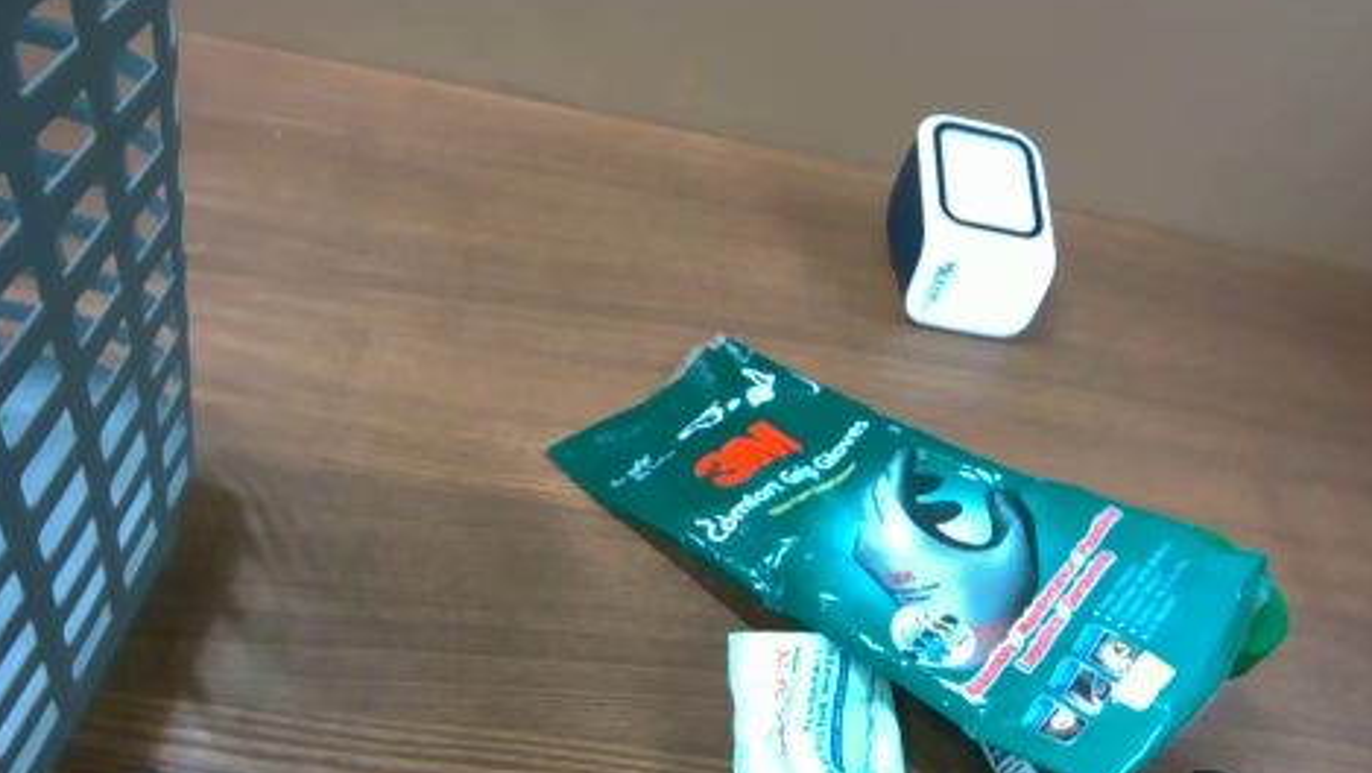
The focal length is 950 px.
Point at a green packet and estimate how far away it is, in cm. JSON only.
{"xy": [1051, 610], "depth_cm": 36.6}
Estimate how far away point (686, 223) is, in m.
0.627
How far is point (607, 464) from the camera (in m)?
0.466
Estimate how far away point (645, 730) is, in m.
0.382
